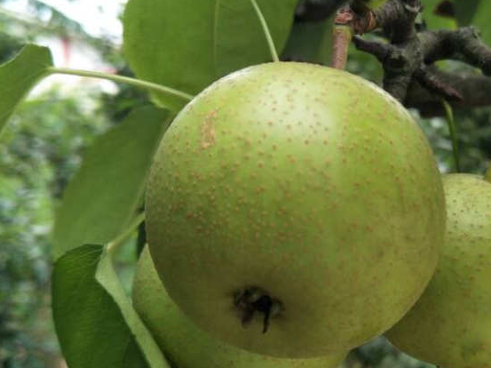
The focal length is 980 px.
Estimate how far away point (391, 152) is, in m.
0.26
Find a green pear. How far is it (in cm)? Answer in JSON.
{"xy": [295, 209], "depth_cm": 24.0}
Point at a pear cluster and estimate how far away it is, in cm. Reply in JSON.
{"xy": [431, 249], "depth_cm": 26.3}
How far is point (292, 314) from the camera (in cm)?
25.5
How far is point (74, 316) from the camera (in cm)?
32.0
